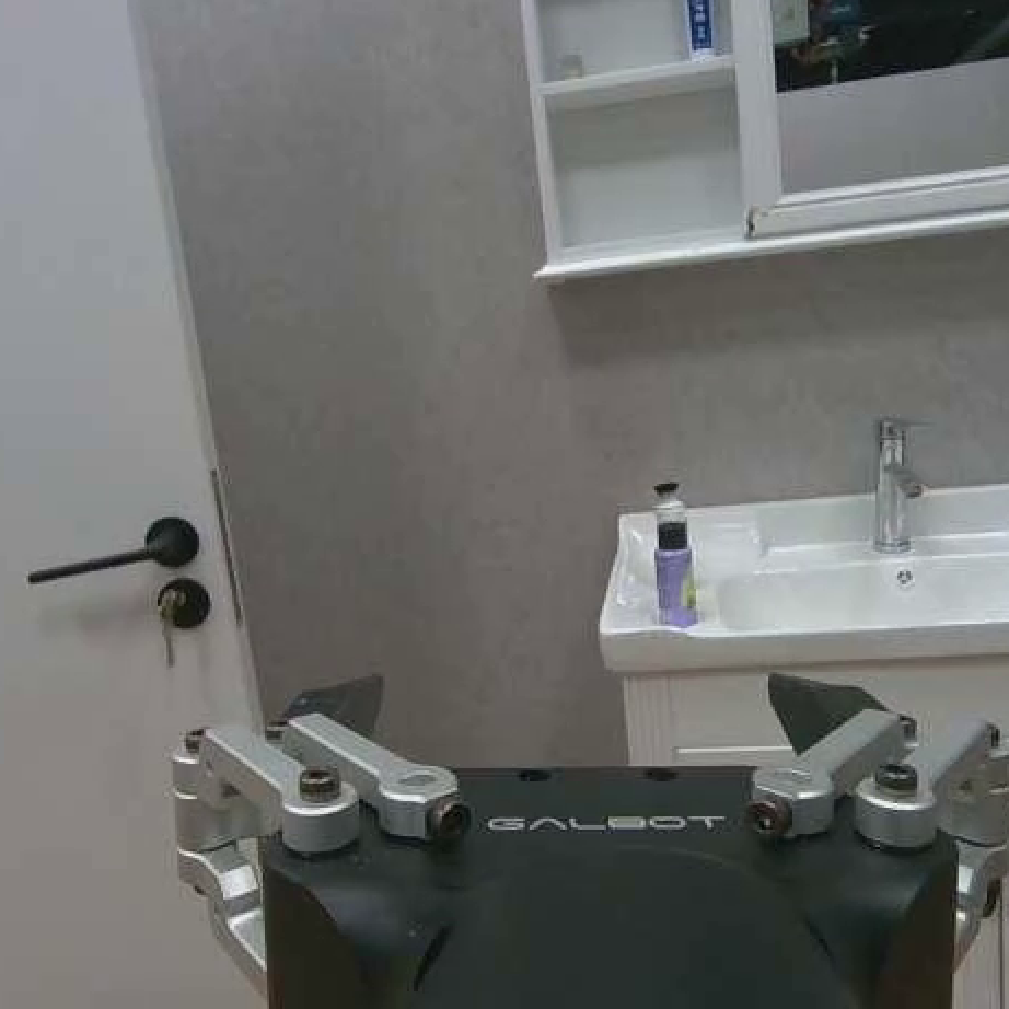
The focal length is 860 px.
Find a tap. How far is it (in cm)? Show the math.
Pixel: (896, 482)
Opposite edges: (897, 552), (900, 421)
Size in the image = √((900 - 897)² + (552 - 421)²) = 131 px
True size ≈ 19.1 cm
Distance from the camera = focal length · true size / size in the image = 860 · 19.1 / 131 = 125.4 cm
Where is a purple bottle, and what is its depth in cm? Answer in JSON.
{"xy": [673, 532], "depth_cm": 99.3}
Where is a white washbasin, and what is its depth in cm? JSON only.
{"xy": [1007, 572], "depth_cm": 115.6}
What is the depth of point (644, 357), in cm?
130.6
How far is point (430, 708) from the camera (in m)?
1.478
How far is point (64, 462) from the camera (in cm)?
85.4
